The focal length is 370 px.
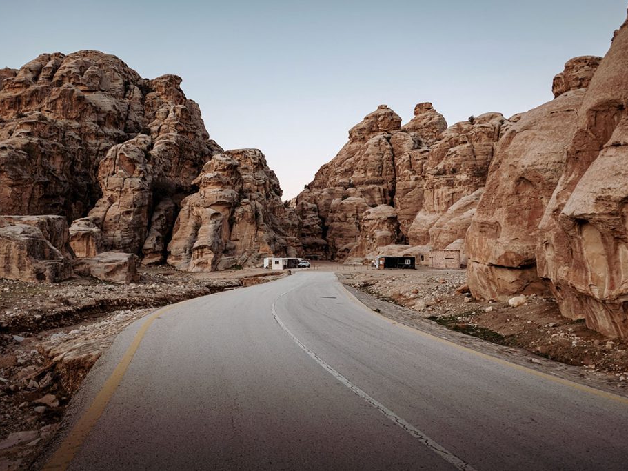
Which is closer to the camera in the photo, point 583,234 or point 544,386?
point 544,386

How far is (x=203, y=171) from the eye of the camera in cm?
6649

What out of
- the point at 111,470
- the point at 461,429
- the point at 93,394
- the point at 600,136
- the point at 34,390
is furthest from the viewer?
the point at 600,136

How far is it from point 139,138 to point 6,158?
70.0ft

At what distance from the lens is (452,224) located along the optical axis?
59855mm

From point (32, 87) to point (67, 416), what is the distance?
90.2 meters

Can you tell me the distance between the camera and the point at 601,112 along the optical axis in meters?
10.5

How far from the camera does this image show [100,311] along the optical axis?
1634 centimetres

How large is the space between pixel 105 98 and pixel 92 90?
343cm

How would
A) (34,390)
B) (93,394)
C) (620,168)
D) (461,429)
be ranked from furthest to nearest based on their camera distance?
(620,168) → (34,390) → (93,394) → (461,429)

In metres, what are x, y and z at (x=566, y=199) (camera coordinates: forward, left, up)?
(10.85, -7.16, 1.02)

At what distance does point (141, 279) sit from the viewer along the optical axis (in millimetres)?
30373

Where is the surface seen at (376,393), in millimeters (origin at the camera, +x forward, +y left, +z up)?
(5310, -875, -2243)

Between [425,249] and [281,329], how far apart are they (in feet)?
189

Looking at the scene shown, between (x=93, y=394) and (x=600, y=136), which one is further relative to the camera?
(x=600, y=136)

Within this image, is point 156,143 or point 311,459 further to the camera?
point 156,143

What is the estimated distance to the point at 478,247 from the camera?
15817 millimetres

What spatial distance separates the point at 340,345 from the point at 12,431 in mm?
5894

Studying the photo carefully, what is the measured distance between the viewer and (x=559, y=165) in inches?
534

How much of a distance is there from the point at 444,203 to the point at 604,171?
2506 inches

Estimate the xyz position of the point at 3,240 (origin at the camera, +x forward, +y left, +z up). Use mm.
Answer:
(21264, 18403, -288)

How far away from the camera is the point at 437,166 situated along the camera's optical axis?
72.2 metres

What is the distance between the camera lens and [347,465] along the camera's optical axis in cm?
341
